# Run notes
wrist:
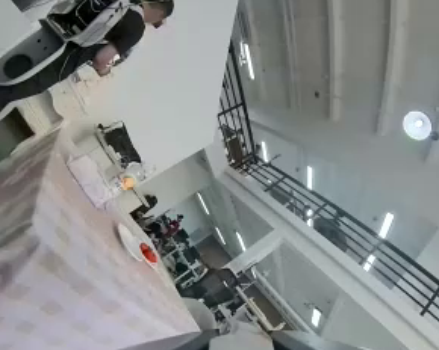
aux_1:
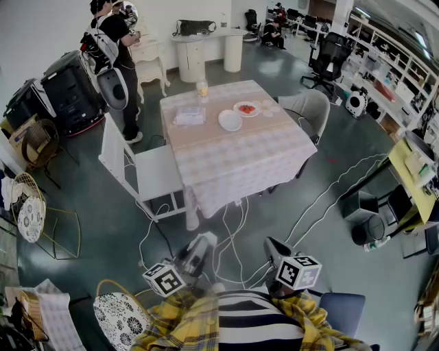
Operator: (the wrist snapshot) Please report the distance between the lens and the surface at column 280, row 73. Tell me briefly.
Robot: Depth: 20.7 ft.
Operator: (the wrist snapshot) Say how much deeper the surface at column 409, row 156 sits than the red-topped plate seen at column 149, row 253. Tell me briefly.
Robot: Approximately 10.3 ft.
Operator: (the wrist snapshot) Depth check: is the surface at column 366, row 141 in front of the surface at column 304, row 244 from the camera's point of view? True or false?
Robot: False
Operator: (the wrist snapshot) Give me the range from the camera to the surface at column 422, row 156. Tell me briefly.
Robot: 12.0 ft or so.
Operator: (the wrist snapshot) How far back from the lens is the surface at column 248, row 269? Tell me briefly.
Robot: About 11.8 ft.
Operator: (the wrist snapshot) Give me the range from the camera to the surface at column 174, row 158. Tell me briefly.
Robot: 10.7 ft, roughly.
